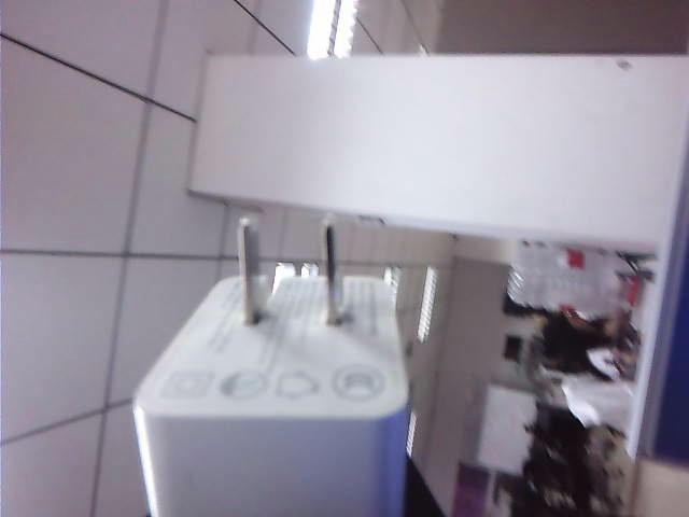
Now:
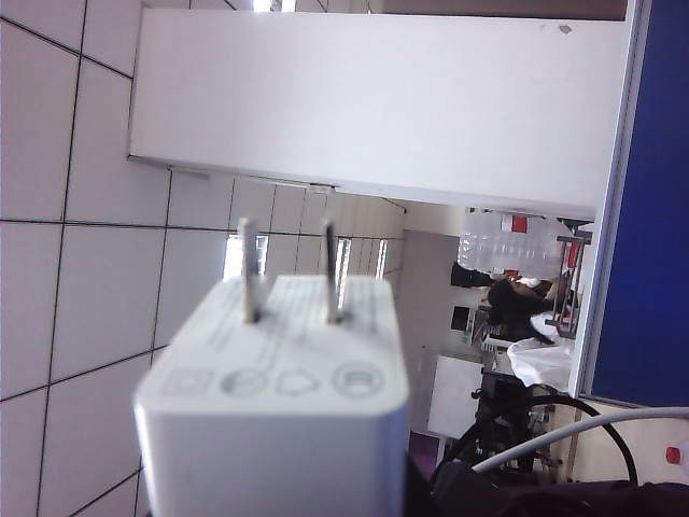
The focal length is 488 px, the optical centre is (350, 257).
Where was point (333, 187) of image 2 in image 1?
[382, 221]
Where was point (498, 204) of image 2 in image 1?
[547, 237]
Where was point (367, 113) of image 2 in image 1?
[416, 148]
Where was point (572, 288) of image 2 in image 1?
[633, 325]
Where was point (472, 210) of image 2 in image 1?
[525, 244]
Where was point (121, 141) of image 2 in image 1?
[182, 178]
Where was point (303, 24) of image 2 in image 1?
[353, 64]
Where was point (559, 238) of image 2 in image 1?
[619, 274]
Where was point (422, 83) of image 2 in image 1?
[471, 118]
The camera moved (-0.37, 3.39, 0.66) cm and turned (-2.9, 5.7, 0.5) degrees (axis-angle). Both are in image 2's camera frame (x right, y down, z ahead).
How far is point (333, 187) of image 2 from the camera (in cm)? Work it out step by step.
Match in image 1: (382, 221)
Lens distortion: small
With the camera's turn undone = (382, 221) rotated by (2.9, -5.7, -0.5) degrees = (333, 196)
Parallax in y = 196 - 187 = 9 px, too small to triangulate
Estimated depth ~ 214.5 cm
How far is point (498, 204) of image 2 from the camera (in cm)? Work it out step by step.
Match in image 1: (547, 237)
Lens distortion: small
With the camera's turn undone = (547, 237) rotated by (2.9, -5.7, -0.5) degrees = (493, 212)
Parallax in y = 212 - 204 = 8 px, too small to triangulate
Estimated depth ~ 187.9 cm
